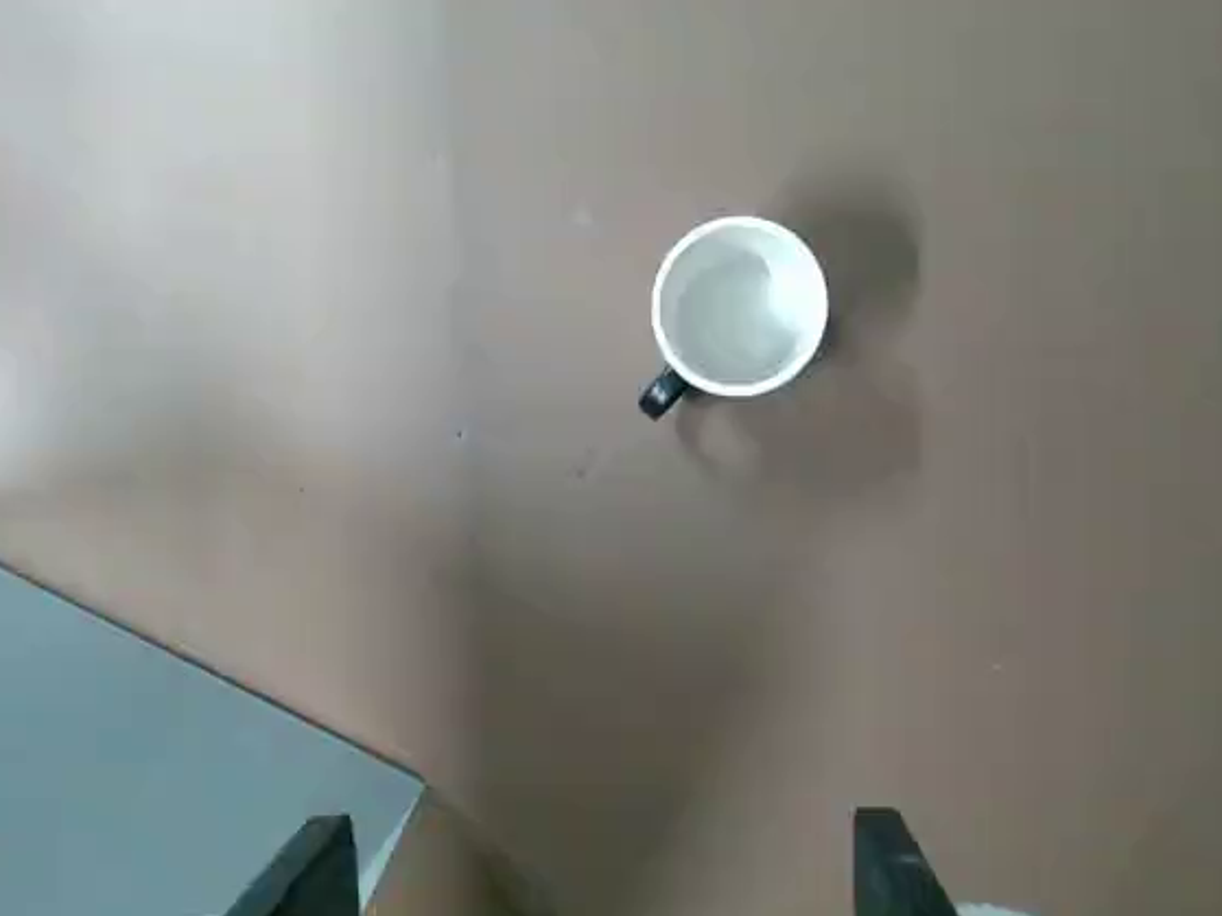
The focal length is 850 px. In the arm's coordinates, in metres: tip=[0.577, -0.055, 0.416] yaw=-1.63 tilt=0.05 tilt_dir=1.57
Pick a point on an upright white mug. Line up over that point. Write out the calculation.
Upright white mug: at (742, 307)
Spot straight below the gripper: (676, 531)
Gap right in the picture ≈ 0.044 m
Gap up in the picture ≈ 0.144 m
Picture right, in the arm's axes = (cos(yaw), sin(yaw)) = (cos(-1.63), sin(-1.63)) = (-0.059, -0.998)
Picture up, in the arm's axes = (-sin(yaw), cos(yaw)) = (0.998, -0.059)
Move = gap right * picture right + gap up * picture up = 0.044 * (-0.059, -0.998) + 0.144 * (0.998, -0.059) = (0.141, -0.052) m
Goal = tip + move = (0.577, -0.055) + (0.141, -0.052) = (0.718, -0.107) m
Distance to move = sqrt(0.141^2 + (-0.052)^2) = 0.150 m
Lined up before the move (within 0.02 m)? 0.150 >= 0.02, so no
